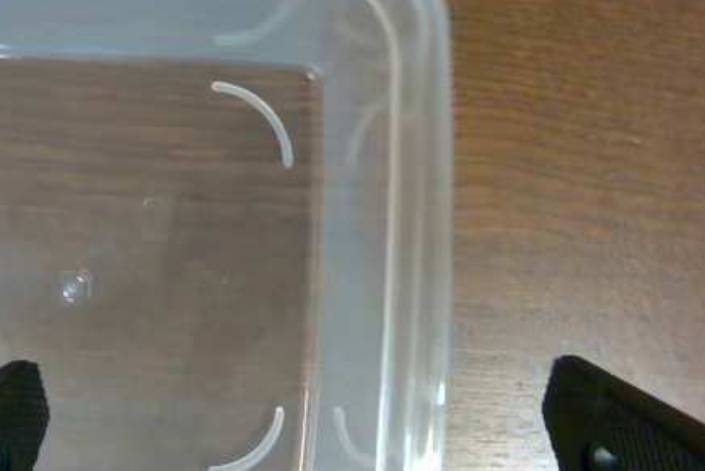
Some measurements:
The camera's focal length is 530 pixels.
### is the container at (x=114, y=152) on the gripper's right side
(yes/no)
No

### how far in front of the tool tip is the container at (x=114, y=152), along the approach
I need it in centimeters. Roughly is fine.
Approx. 11 centimeters.

